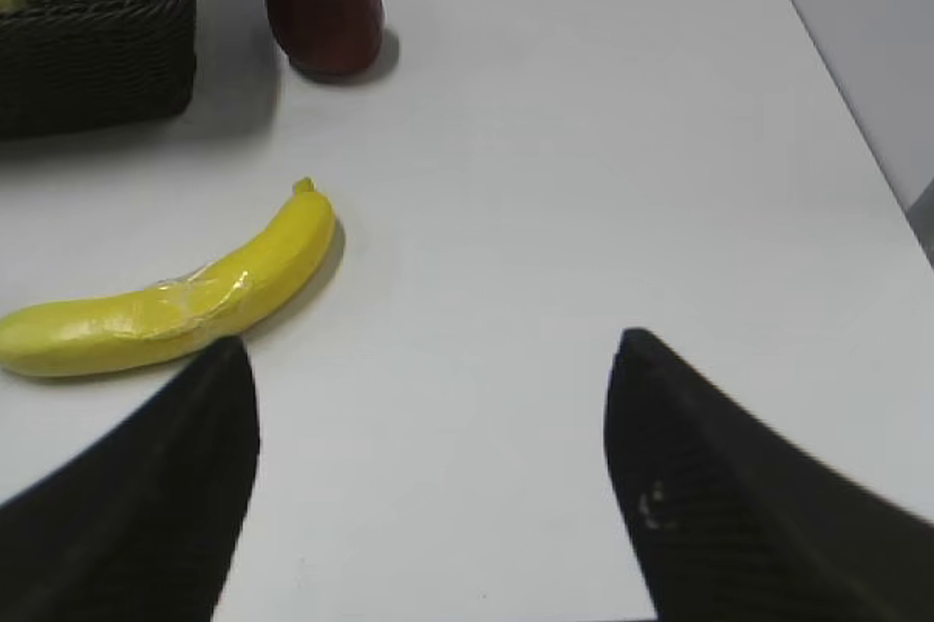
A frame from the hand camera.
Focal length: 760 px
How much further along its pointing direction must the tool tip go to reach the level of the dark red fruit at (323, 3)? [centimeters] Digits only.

40.1

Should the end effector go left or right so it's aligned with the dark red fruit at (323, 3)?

left

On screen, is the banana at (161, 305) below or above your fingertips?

above

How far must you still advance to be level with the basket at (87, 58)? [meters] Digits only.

0.343

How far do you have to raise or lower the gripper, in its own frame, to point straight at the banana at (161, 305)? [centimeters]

11.2 down

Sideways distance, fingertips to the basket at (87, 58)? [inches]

7.5 to the left

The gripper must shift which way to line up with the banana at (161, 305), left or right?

left

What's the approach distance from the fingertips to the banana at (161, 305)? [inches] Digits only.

9.1

